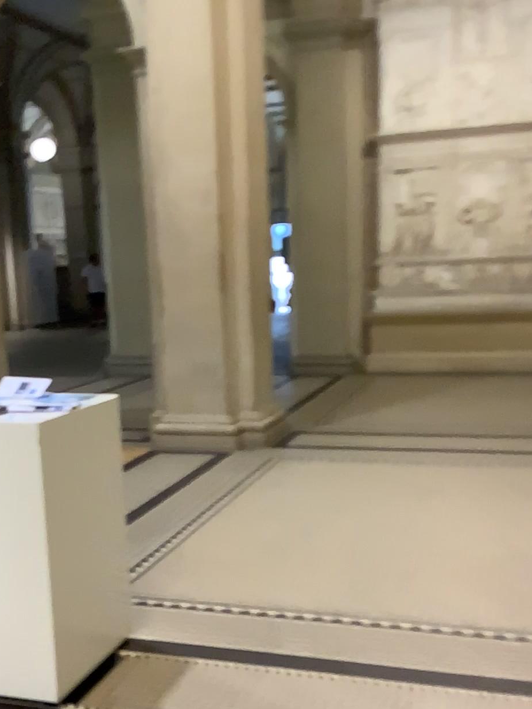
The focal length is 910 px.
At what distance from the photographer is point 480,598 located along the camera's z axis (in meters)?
3.87

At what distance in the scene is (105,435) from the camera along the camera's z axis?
3.25m

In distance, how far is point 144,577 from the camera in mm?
4251

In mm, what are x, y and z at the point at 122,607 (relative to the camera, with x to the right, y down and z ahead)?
(-568, 1003, 3526)

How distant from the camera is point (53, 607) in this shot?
117 inches

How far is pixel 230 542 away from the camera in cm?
472

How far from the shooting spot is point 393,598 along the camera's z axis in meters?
3.89

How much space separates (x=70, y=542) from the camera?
3.08 metres

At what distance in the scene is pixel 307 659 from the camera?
333cm

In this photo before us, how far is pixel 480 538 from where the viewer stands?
4.65 meters
